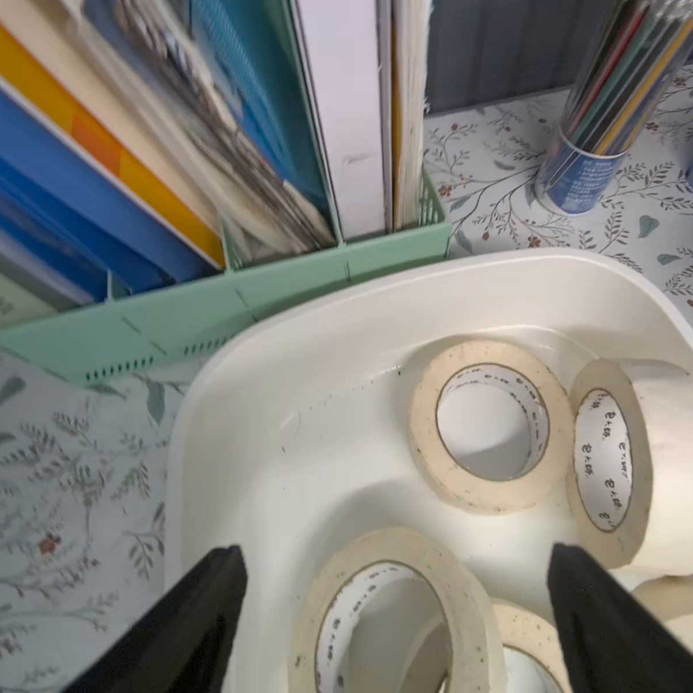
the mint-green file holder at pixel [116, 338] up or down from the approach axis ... down
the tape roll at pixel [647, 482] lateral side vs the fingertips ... right
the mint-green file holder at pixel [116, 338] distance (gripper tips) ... 28.7 cm
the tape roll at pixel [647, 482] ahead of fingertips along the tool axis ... 8.0 cm
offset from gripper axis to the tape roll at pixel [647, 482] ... 12.7 cm to the right / 5.5 cm down
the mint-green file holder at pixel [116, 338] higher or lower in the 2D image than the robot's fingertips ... higher
